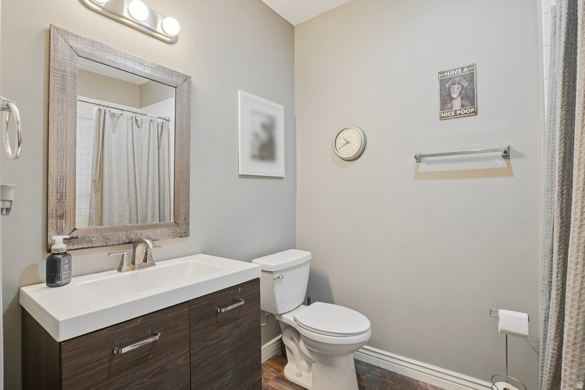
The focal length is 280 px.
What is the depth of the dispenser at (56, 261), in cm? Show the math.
Edges: (58, 235), (58, 286)
Physical size ≈ 19.7 cm
Size in the image = 286 − 235 = 51 px
Depth = focal length × physical size ÷ size in the image = 280 × 19.7 ÷ 51 = 108.2 cm
